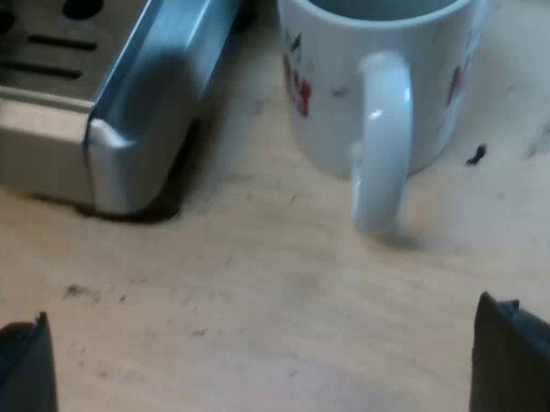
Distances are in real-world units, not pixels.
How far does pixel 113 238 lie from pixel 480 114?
0.189 meters

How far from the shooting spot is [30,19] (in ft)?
0.991

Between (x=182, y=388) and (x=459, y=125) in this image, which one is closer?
(x=182, y=388)

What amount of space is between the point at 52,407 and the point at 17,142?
19.9cm

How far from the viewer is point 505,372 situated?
0.334 ft

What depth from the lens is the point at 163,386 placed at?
267mm

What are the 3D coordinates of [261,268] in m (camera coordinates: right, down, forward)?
(-0.006, 0.028, 0.293)

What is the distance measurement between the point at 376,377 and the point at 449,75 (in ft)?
0.403

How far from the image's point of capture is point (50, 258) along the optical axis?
0.304 metres

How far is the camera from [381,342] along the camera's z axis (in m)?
0.271

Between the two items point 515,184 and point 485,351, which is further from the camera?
point 515,184

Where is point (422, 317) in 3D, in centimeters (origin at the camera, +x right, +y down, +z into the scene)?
(6.1, 4.7, 27.6)

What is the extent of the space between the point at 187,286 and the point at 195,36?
0.114 metres

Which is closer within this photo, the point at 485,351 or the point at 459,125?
the point at 485,351

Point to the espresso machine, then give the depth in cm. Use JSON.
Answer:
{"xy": [145, 83], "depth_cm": 28.4}

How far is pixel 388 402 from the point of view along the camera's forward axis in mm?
258

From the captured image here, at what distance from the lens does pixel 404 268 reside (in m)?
0.289

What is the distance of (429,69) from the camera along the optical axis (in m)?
0.250

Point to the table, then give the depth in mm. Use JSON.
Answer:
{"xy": [225, 267], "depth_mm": 295}
